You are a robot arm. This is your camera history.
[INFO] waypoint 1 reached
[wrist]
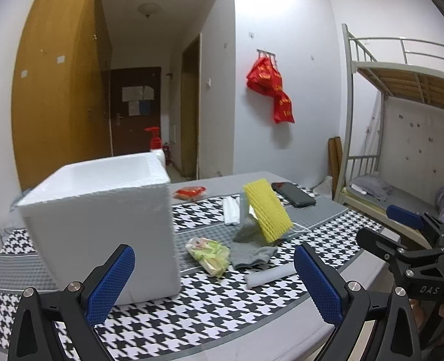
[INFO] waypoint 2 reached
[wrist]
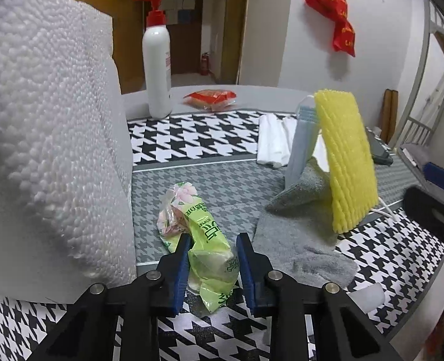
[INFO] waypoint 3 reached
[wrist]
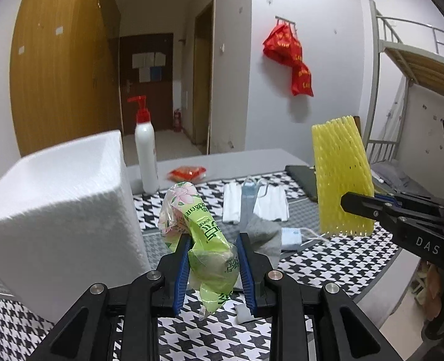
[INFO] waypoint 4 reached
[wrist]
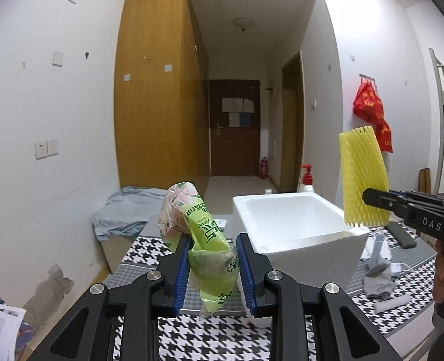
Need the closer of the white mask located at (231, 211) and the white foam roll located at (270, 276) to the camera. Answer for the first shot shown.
white foam roll
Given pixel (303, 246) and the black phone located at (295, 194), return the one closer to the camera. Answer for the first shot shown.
pixel (303, 246)
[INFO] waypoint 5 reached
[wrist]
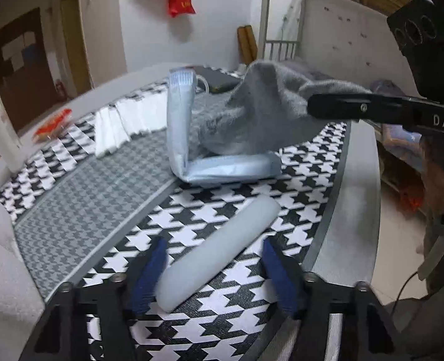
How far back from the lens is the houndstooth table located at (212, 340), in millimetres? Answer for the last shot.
80
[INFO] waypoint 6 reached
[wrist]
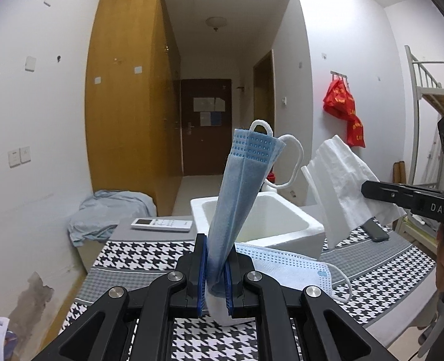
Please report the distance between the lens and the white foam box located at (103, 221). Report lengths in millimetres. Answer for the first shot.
160
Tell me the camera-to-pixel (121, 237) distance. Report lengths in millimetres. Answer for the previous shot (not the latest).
121
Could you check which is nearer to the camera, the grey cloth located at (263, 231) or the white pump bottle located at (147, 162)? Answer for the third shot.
grey cloth
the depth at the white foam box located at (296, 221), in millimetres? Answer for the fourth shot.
357
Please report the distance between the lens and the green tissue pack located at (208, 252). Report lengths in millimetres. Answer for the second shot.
99
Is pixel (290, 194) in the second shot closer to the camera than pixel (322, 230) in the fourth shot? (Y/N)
Y.
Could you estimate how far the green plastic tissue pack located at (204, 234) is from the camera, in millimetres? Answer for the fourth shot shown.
107
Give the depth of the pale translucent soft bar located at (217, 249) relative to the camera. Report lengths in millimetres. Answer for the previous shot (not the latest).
111
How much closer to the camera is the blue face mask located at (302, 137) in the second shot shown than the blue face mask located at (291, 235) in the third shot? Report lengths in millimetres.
126
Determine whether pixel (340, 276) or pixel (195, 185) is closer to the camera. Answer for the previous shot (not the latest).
pixel (340, 276)
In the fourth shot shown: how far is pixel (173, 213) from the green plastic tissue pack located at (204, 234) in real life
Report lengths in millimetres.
27
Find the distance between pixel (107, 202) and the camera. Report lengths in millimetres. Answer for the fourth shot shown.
1286
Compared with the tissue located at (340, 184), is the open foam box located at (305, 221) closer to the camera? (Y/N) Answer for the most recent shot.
N.
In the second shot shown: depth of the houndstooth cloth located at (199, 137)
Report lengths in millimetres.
244
